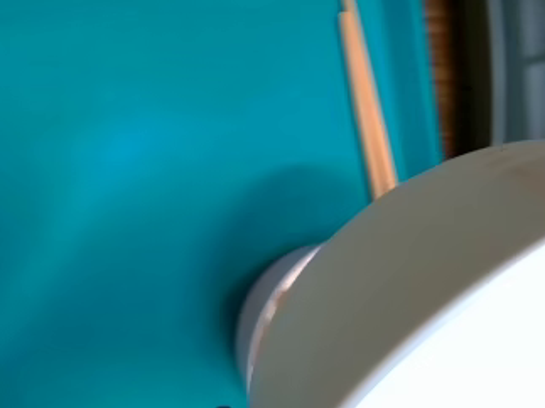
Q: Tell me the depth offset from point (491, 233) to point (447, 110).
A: 26.5 cm
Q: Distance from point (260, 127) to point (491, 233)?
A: 22.0 cm
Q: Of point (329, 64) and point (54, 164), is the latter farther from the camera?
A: Nope
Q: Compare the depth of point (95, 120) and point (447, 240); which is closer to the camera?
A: Point (447, 240)
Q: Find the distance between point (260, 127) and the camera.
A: 28.0 cm
